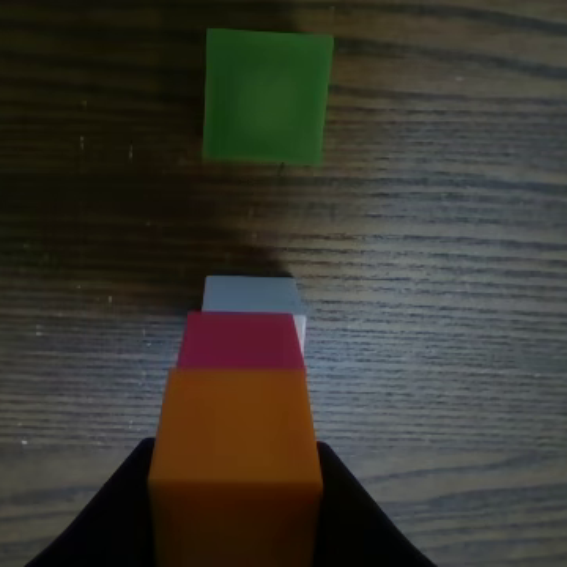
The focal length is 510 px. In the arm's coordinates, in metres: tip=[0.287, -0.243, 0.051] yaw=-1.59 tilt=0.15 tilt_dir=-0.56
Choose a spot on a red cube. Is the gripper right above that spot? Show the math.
Red cube: at (241, 340)
Where the gripper would land: (228, 473)
Gap right in the picture ~ 0.004 m
Gap up in the picture ~ 0.018 m
Picture right, in the arm's axes = (cos(yaw), sin(yaw)) = (cos(-1.59), sin(-1.59)) = (-0.019, -1.000)
Picture up, in the arm's axes = (-sin(yaw), cos(yaw)) = (1.000, -0.019)
Move = gap right * picture right + gap up * picture up = 0.004 * (-0.019, -1.000) + 0.018 * (1.000, -0.019) = (0.018, -0.004) m
New position = tip + move = (0.287, -0.243) + (0.018, -0.004) = (0.305, -0.247) m
Length of the move = sqrt(0.018**2 + (-0.004)**2) = 0.018 m
Lined up (within 0.02 m)? 0.018 < 0.02, so yes
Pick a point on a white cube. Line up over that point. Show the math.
White cube: at (251, 295)
Where the gripper would land: (228, 473)
Gap right in the picture ~ 0.008 m
Gap up in the picture ~ 0.016 m
Picture right, in the arm's axes = (cos(yaw), sin(yaw)) = (cos(-1.59), sin(-1.59)) = (-0.019, -1.000)
Picture up, in the arm's axes = (-sin(yaw), cos(yaw)) = (1.000, -0.019)
Move = gap right * picture right + gap up * picture up = 0.008 * (-0.019, -1.000) + 0.016 * (1.000, -0.019) = (0.016, -0.008) m
New position = tip + move = (0.287, -0.243) + (0.016, -0.008) = (0.303, -0.251) m
Length of the move = sqrt(0.016**2 + (-0.008)**2) = 0.018 m
Lined up already (within 0.02 m)? 0.018 < 0.02, so yes
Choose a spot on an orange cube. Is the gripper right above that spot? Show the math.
Orange cube: at (237, 449)
Where the gripper would land: (228, 473)
Gap right in the picture ~ 0.002 m
Gap up in the picture ~ 0.013 m
Picture right, in the arm's axes = (cos(yaw), sin(yaw)) = (cos(-1.59), sin(-1.59)) = (-0.019, -1.000)
Picture up, in the arm's axes = (-sin(yaw), cos(yaw)) = (1.000, -0.019)
Move = gap right * picture right + gap up * picture up = 0.002 * (-0.019, -1.000) + 0.013 * (1.000, -0.019) = (0.013, -0.002) m
New position = tip + move = (0.287, -0.243) + (0.013, -0.002) = (0.300, -0.245) m
Length of the move = sqrt(0.013**2 + (-0.002)**2) = 0.013 m
Lined up (within 0.02 m)? 0.013 < 0.02, so yes
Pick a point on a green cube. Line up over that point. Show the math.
Green cube: at (270, 96)
Where the gripper would land: (228, 473)
Gap right in the picture ~ 0.010 m
Gap up in the picture ~ 0.067 m
Picture right, in the arm's axes = (cos(yaw), sin(yaw)) = (cos(-1.59), sin(-1.59)) = (-0.019, -1.000)
Picture up, in the arm's axes = (-sin(yaw), cos(yaw)) = (1.000, -0.019)
Move = gap right * picture right + gap up * picture up = 0.010 * (-0.019, -1.000) + 0.067 * (1.000, -0.019) = (0.067, -0.011) m
New position = tip + move = (0.287, -0.243) + (0.067, -0.011) = (0.354, -0.254) m
Length of the move = sqrt(0.067**2 + (-0.011)**2) = 0.068 m
Lined up already (within 0.02 m)? 0.068 >= 0.02, so no
